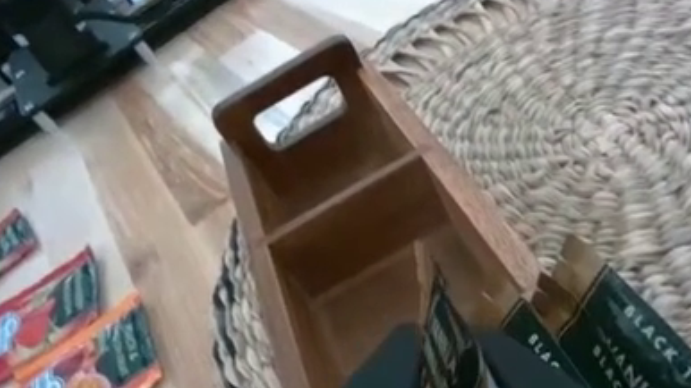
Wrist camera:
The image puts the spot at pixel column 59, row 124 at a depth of 538 mm.
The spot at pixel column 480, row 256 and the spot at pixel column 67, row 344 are 227 mm apart.
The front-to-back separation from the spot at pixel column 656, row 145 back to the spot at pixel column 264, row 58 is 230 mm.
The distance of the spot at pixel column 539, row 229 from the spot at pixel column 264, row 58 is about 293 mm.
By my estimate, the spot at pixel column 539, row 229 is 220 mm from the camera.
